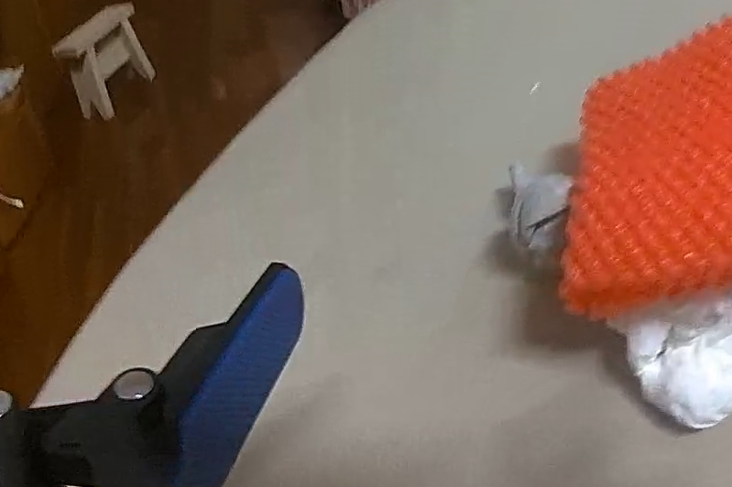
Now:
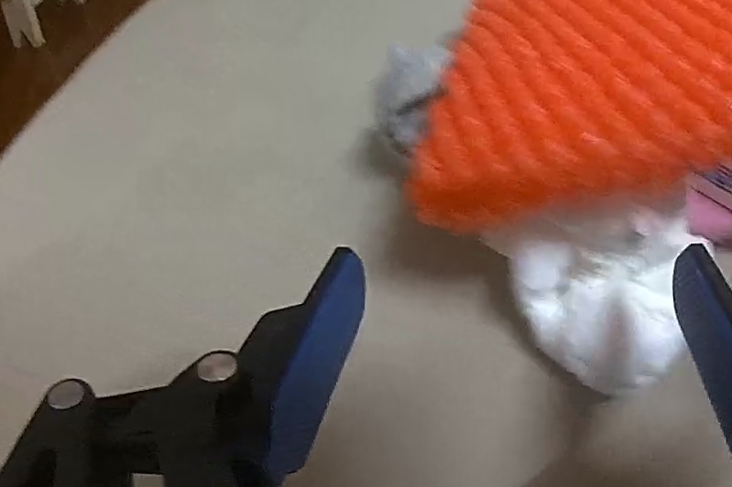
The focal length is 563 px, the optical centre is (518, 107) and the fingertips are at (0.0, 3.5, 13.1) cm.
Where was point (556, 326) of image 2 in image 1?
[658, 380]
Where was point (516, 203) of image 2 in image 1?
[637, 298]
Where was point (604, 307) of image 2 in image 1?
[693, 365]
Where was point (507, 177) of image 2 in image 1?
[632, 281]
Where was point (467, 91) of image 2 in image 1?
[595, 217]
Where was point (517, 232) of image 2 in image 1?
[634, 317]
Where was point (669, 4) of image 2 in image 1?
out of view
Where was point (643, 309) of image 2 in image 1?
[721, 366]
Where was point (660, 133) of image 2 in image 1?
out of view
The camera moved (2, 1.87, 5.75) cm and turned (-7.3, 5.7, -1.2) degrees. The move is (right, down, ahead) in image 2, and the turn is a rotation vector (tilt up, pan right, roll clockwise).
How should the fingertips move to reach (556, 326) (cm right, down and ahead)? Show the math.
Same point in image 1: (658, 380)
Lens distortion: too large to triangulate
Estimated depth ≈ 14.2 cm
Right of the camera ≈ 1.0 cm
Down from the camera ≈ 5.9 cm
From the fingertips = (right, down, depth) - fingertips = (1.0, 5.9, 14.2) - (0.0, 3.5, 13.1) = (1.0, 2.4, 1.1) cm
Would the fingertips close on that exact spot? no
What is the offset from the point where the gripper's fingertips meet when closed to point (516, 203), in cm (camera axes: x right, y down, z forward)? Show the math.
Same point in image 1: (637, 298)
Lens distortion: too large to triangulate
Estimated depth ≈ 12.1 cm
Right of the camera = (x - centre x) * depth / focal length = (516 - 518) * 12.1 / 563 = 0.0 cm
Down from the camera = (y - centre y) * depth / focal length = (203 - 107) * 12.1 / 563 = 2.1 cm
From the fingertips = (right, down, depth) - fingertips = (0.0, 2.1, 12.1) - (0.0, 3.5, 13.1) = (0.0, -1.4, -1.0) cm
Would the fingertips close on that exact spot? maybe
